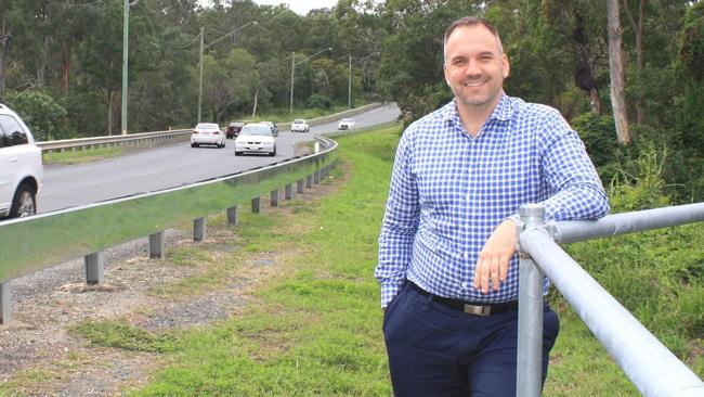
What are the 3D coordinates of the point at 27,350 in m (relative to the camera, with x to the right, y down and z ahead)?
(-2.12, 0.99, 5.71)

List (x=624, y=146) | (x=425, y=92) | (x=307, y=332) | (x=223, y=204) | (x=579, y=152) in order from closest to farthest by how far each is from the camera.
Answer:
1. (x=579, y=152)
2. (x=307, y=332)
3. (x=223, y=204)
4. (x=624, y=146)
5. (x=425, y=92)

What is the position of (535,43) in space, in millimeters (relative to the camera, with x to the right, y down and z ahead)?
(7047, -5925, 33625)

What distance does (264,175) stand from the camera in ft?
45.7

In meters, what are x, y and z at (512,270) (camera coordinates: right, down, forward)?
(0.54, 0.24, 2.94)

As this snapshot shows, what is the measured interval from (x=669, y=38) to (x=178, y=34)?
179ft

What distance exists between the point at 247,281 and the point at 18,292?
2169 mm

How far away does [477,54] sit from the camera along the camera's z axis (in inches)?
120

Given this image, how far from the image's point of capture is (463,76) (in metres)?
3.06

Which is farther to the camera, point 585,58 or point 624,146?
point 585,58

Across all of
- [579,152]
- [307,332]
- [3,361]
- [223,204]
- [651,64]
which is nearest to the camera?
[579,152]

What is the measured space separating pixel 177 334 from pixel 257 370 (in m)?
1.14

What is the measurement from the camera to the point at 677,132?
70.1ft

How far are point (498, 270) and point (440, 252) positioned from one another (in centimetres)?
52

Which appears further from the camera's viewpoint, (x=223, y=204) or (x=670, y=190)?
(x=670, y=190)

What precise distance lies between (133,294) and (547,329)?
5316 mm

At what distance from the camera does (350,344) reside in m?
6.31

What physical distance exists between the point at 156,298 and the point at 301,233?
15.6ft

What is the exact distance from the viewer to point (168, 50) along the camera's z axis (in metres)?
76.3

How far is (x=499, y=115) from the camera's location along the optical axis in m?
3.06

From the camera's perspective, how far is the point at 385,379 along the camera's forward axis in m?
5.62

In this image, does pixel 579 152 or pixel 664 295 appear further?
pixel 664 295

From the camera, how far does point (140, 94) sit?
7431 centimetres
